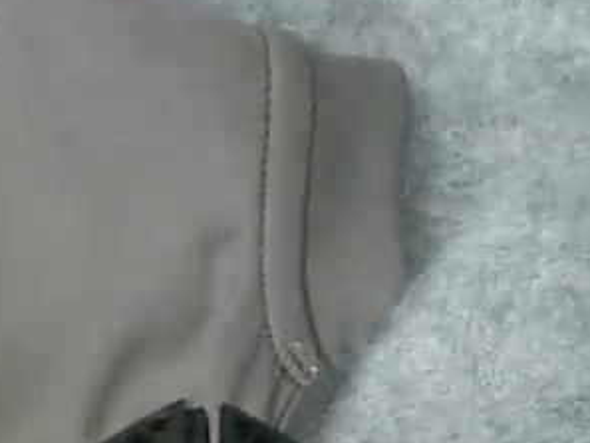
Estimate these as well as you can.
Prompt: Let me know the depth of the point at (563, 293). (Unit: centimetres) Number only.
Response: 18.8

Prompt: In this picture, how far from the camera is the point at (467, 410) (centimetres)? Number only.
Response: 19.7

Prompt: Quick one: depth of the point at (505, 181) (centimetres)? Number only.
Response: 18.0

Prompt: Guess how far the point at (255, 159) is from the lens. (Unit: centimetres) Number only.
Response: 17.1

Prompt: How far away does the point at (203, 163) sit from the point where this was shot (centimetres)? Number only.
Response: 17.4

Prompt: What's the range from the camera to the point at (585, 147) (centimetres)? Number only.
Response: 17.7

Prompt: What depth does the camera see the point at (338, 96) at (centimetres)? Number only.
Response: 17.0

